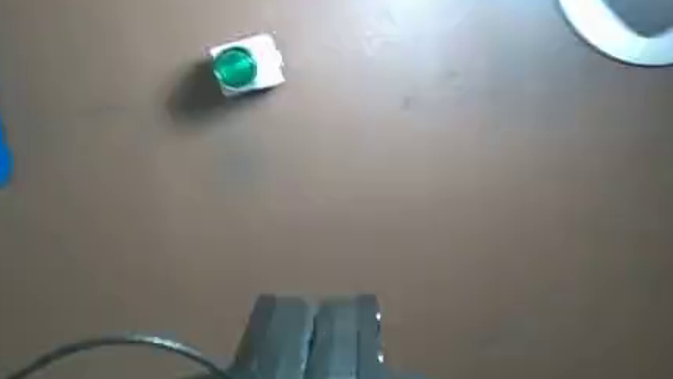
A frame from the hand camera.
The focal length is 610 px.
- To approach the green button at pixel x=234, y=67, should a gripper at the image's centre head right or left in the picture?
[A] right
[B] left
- B
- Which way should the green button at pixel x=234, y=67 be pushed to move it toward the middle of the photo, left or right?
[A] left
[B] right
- B
